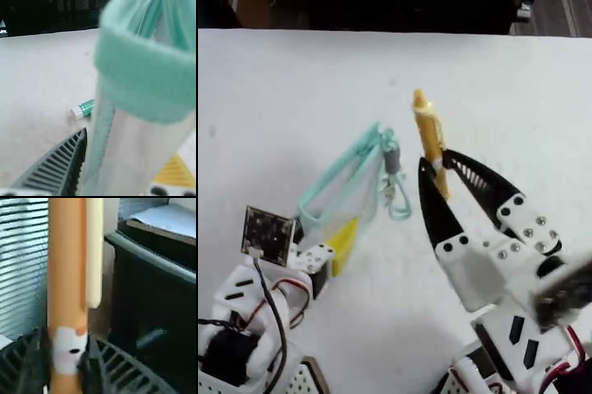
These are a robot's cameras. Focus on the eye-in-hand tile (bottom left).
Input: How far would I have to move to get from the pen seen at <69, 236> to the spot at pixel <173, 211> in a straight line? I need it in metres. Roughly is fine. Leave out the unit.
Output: 1.8
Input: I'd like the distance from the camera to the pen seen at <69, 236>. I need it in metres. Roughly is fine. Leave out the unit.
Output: 0.1
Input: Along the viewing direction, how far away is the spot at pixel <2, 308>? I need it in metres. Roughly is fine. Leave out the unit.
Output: 1.2
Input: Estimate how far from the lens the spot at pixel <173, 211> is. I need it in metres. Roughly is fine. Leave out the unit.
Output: 1.9
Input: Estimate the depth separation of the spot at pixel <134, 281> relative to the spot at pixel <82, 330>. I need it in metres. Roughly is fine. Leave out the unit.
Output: 0.5
